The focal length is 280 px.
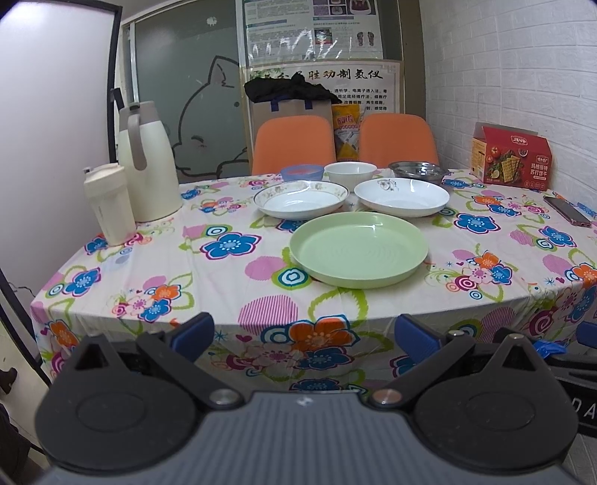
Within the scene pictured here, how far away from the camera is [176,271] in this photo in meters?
0.347

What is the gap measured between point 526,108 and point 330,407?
994mm

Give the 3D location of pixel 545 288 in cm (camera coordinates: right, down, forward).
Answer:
(29.3, 5.0, 24.8)

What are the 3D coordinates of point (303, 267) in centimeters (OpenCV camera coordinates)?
(-0.5, 2.2, 31.4)

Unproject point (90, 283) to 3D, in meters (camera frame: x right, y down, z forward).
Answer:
(-0.331, 0.054, 0.325)

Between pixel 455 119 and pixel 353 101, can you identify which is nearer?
pixel 455 119

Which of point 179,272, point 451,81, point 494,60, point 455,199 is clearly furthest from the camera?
point 451,81

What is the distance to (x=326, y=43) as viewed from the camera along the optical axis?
1.266 meters

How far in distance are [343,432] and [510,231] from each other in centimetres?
47.9

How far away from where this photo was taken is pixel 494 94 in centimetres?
73.8

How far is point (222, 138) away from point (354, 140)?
815 millimetres

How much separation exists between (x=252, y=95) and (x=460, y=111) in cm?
104.6

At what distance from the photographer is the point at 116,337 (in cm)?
27.2

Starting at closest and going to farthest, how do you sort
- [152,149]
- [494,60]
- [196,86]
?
[152,149], [494,60], [196,86]

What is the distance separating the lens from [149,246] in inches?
16.50

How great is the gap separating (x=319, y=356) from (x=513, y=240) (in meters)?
0.346

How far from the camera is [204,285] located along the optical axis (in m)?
0.317

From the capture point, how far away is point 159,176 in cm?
50.0

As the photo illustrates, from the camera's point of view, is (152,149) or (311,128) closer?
(152,149)

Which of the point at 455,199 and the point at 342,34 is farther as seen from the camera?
the point at 342,34

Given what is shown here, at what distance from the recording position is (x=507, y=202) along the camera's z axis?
0.494m

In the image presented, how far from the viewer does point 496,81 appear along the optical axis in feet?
2.297

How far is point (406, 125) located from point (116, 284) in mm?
1202
